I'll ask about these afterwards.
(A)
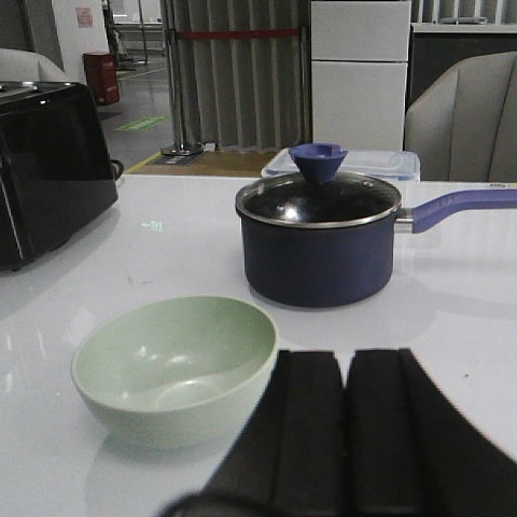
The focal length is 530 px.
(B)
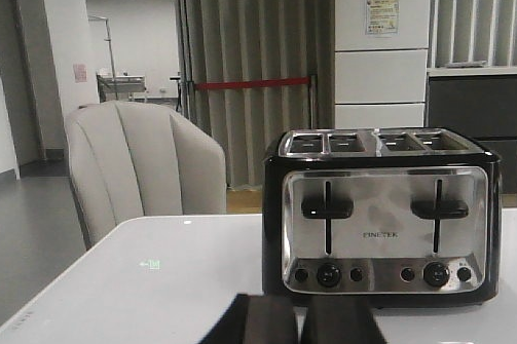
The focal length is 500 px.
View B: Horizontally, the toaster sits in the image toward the right.
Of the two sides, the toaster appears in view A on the left.
